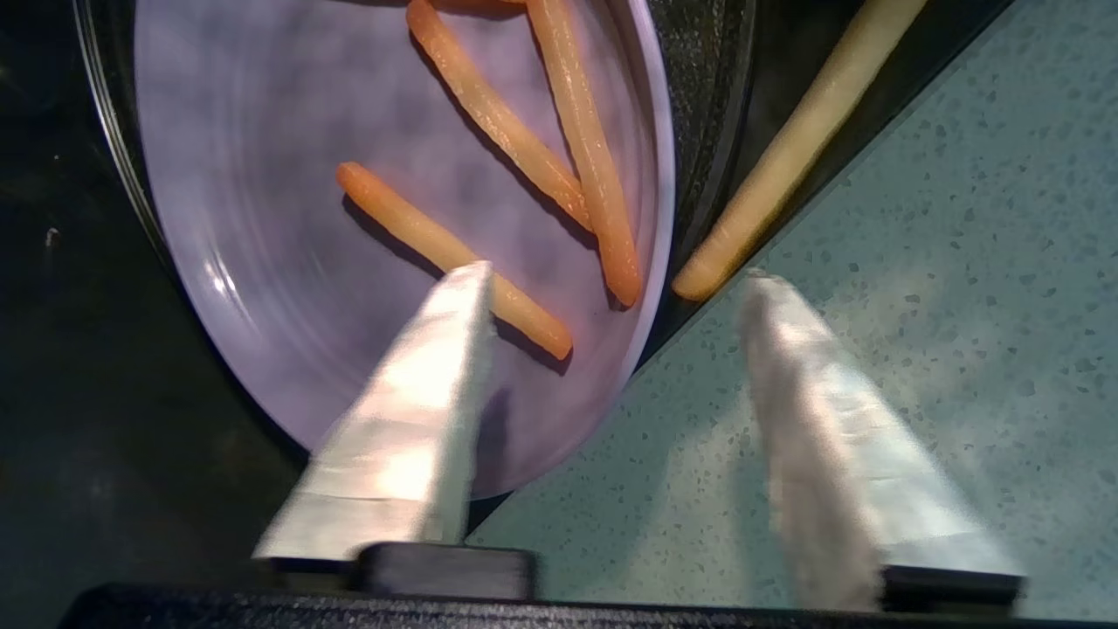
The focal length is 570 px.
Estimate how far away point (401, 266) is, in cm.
19.2
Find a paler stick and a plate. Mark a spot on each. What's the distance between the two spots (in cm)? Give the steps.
Paler stick: pixel (796, 148), depth ≈ 12.8 cm
Plate: pixel (262, 218), depth ≈ 21.8 cm
Gap across the image ≈ 16.9 cm
Depth gap = 21.8 - 12.8 = 9.0 cm
Distance = sqrt(gap across the image^2 + depth gap^2) = sqrt(16.9^2 + 9.0^2) = 19.1 cm
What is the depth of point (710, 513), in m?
0.23
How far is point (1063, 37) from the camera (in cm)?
14.7
